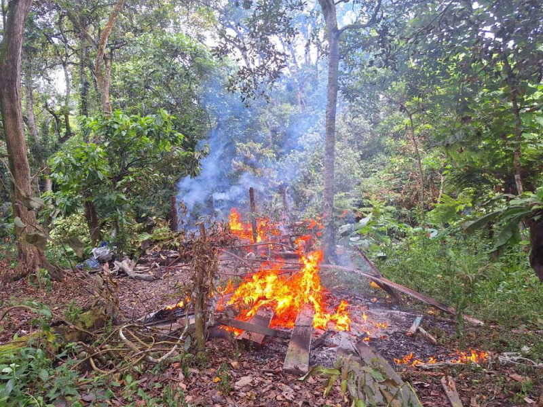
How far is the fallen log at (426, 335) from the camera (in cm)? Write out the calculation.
Endpoints: (418, 327), (437, 343)
True size ≈ 33.3 cm
Apparent size = √((437 − 418)² + (343 − 327)²) = 25 px
Focal length ≈ 320 px
Depth = focal length × true size ÷ apparent size = 320 × 33.3 ÷ 25 = 426.2 cm
